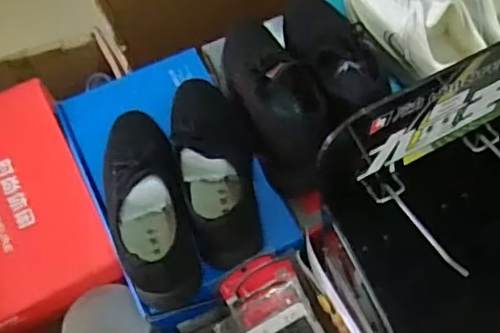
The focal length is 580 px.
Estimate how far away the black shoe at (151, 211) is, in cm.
64.4
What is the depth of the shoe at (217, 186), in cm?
65.0
